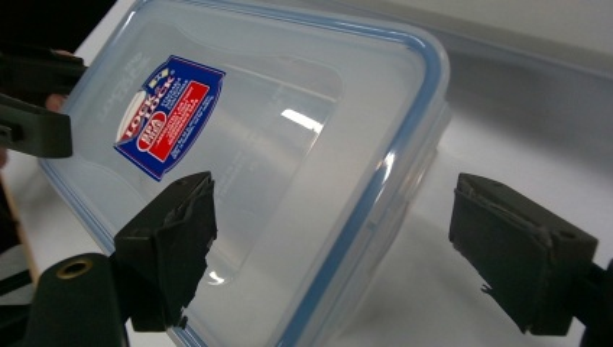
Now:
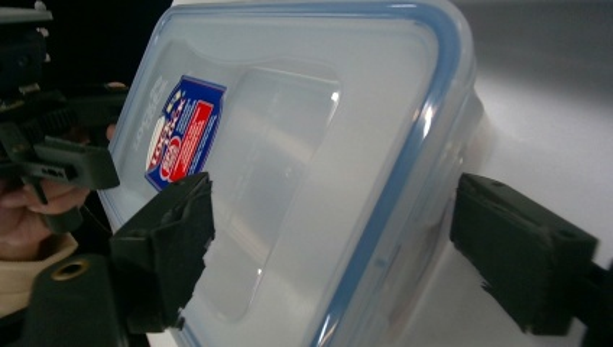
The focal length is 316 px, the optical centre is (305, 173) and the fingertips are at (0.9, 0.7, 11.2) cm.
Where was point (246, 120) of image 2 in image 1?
[246, 105]
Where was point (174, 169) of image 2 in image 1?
[156, 142]
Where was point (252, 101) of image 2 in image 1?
[251, 90]
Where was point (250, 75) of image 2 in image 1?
[251, 66]
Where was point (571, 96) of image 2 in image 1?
[496, 127]
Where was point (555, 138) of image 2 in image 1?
[483, 157]
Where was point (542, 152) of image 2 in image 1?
[472, 167]
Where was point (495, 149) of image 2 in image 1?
[437, 162]
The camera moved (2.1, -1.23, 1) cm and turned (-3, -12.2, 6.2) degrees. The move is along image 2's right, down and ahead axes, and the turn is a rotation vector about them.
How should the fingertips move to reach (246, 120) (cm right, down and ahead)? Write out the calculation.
In image 1: (246, 105)
Lens distortion: small
With the camera's turn undone = (246, 105) rotated by (3, 12.2, -6.2) degrees = (306, 92)
Parallax in x = 306 − 246 = 60 px
Pixels from centre = 306 − 305 = 1 px
Depth = (focal length × move right − pixels from centre × move ahead) / parallax = (316 × 2.1 − 1 × 1) / 60 = (663.6 − 1) / 60 = 662.6 / 60 = 11.0 cm
Right of the camera = (x − centre x) × depth / focal length = (246 − 305) × 11.0 / 316 = -2.1 cm
Down from the camera = (y − centre y) × depth / focal length = (120 − 173) × 11.0 / 316 = -1.8 cm
Offset = (right, down, depth) − fingertips = (-2.1, -1.8, 11.0) − (0.9, 0.7, 11.2) = (-3.0, -2.5, -0.2) cm
Between the fingers? no
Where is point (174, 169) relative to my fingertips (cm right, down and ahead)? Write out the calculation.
In image 1: (156, 142)
Lens distortion: small
With the camera's turn undone = (156, 142) rotated by (3, 12.2, -6.2) degrees = (228, 140)
Parallax in x = 228 − 174 = 54 px
Pixels from centre = 228 − 305 = -77 px
Depth = (focal length × move right − pixels from centre × move ahead) / parallax = (316 × 2.1 − (-77) × 1) / 54 = (663.6 − (-77)) / 54 = 740.6 / 54 = 13.7 cm
Right of the camera = (x − centre x) × depth / focal length = (174 − 305) × 13.7 / 316 = -5.7 cm
Down from the camera = (y − centre y) × depth / focal length = (169 − 173) × 13.7 / 316 = -0.2 cm
Offset = (right, down, depth) − fingertips = (-5.7, -0.2, 13.7) − (0.9, 0.7, 11.2) = (-6.6, -0.9, 2.5) cm
Between the fingers? no
